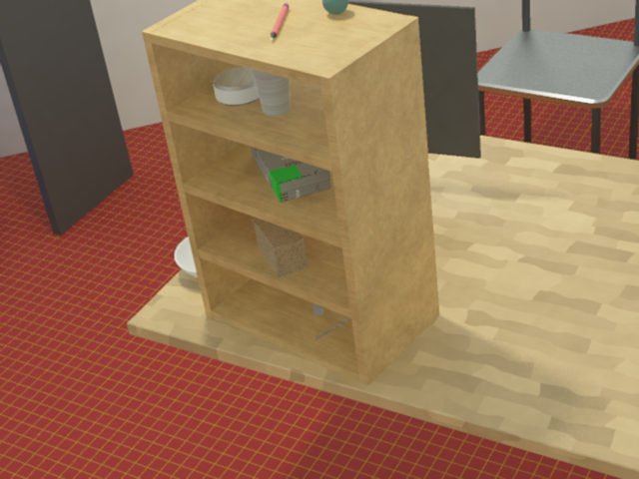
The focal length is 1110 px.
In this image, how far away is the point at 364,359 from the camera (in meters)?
1.898

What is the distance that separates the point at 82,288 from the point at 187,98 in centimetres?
181.3

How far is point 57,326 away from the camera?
3448 mm

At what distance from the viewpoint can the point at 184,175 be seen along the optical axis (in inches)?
77.40

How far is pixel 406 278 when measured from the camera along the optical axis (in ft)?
6.343

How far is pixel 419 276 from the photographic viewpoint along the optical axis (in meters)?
1.968

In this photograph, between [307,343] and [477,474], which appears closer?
[307,343]

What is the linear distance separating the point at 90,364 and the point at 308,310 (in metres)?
1.369

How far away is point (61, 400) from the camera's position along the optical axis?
3.160 meters

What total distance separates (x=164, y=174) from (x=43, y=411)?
1266mm

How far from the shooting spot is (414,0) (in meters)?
4.476

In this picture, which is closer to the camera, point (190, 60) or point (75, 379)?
point (190, 60)

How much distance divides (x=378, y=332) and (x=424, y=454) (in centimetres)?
100.5

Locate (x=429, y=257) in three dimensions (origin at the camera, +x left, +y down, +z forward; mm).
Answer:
(-197, 33, 1977)

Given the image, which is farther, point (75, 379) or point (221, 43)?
point (75, 379)

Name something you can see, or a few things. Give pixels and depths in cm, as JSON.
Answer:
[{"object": "pen", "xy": [280, 21], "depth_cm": 175.8}, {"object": "box", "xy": [281, 246], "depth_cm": 191.9}]

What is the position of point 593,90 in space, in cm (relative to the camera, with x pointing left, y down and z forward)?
(-82.4, -44.9, 333.3)

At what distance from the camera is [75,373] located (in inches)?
127.98
